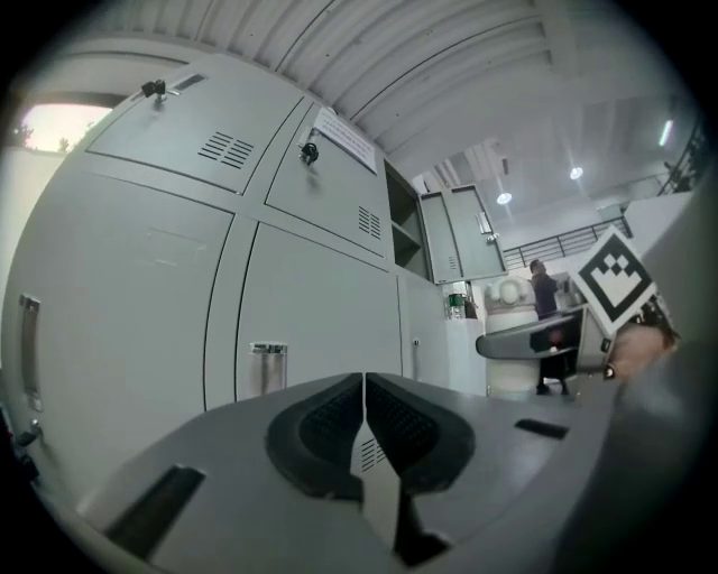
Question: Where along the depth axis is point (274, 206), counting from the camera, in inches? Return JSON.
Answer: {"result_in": 8.2}

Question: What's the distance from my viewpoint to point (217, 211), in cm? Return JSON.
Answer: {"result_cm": 15.2}

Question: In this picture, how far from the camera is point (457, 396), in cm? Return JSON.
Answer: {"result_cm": 6.9}

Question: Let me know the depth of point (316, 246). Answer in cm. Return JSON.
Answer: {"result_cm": 24.7}

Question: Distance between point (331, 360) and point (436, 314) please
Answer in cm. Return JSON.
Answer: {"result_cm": 40.2}

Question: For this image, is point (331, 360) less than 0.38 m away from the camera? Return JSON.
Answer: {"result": true}

